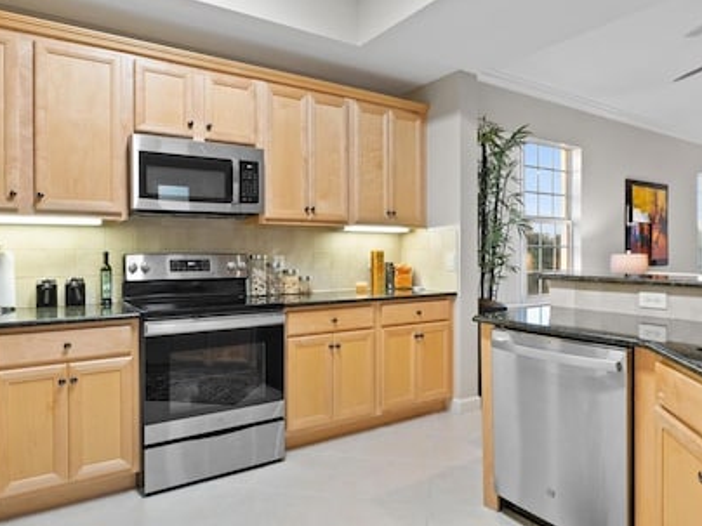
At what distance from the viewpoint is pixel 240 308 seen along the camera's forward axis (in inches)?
116

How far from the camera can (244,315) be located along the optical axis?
2.95 metres

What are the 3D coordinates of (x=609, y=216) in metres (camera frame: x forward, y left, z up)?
(5.56, -2.76, 0.50)

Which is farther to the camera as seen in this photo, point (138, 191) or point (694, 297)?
point (138, 191)

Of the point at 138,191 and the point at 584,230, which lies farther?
the point at 584,230

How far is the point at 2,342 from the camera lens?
2.34m

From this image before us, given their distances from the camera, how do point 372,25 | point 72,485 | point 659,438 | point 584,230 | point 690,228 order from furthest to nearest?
point 690,228, point 584,230, point 372,25, point 72,485, point 659,438

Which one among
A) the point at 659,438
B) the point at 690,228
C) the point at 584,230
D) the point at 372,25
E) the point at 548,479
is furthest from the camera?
the point at 690,228

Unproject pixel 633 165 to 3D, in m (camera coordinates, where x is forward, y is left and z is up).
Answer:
(5.90, -3.21, 1.11)

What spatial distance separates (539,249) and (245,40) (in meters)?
3.32

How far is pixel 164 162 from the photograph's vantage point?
9.64 feet

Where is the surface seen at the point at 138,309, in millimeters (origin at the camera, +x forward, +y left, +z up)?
(2729, 1105, -243)

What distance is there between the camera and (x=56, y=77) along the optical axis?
8.75ft

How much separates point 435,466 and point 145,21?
302 centimetres

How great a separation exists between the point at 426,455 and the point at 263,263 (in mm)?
1643

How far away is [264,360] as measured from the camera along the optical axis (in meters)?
3.07

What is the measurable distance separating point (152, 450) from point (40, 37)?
7.07 ft

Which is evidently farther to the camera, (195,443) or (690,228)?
(690,228)

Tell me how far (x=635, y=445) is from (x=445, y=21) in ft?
7.78

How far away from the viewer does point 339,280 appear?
4.06m

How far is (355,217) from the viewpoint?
3723 mm

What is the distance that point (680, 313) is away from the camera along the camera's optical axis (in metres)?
2.35

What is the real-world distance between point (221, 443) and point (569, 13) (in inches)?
120
